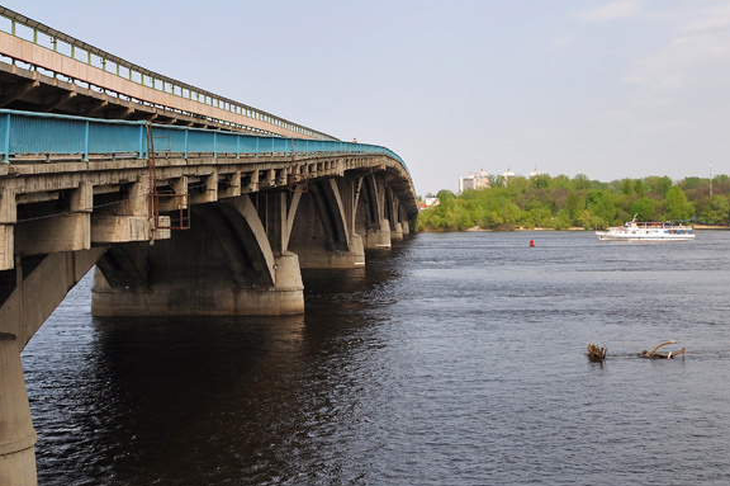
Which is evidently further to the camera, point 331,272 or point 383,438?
point 331,272

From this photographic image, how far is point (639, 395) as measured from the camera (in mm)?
29960

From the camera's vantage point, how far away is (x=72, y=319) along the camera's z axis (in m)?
48.1

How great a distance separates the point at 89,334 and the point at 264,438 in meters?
19.6

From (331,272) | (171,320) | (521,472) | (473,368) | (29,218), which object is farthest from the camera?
(331,272)

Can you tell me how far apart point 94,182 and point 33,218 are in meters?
2.04

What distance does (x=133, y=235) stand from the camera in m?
22.1

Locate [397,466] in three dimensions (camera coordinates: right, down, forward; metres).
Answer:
(0.78, 5.30, 22.80)

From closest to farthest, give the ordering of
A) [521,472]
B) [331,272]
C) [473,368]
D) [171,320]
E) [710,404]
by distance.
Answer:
[521,472] < [710,404] < [473,368] < [171,320] < [331,272]

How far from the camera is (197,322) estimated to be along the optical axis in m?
45.0

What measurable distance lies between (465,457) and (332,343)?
18.3 m

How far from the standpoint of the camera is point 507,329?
45.1 m

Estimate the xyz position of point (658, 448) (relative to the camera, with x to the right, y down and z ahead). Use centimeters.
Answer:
(736, 515, 2370)

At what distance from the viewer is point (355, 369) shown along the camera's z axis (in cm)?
3501

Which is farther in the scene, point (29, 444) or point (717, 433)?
point (717, 433)

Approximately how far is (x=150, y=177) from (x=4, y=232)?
25.0ft

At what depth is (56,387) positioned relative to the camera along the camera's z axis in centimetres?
3138

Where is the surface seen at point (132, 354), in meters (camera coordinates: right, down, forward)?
(-8.86, 4.25, 37.04)

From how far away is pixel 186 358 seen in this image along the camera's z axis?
3630 cm

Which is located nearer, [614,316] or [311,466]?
[311,466]

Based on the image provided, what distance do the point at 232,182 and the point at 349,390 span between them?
322 inches

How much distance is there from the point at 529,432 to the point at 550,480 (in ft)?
13.6

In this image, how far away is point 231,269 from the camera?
4706 centimetres
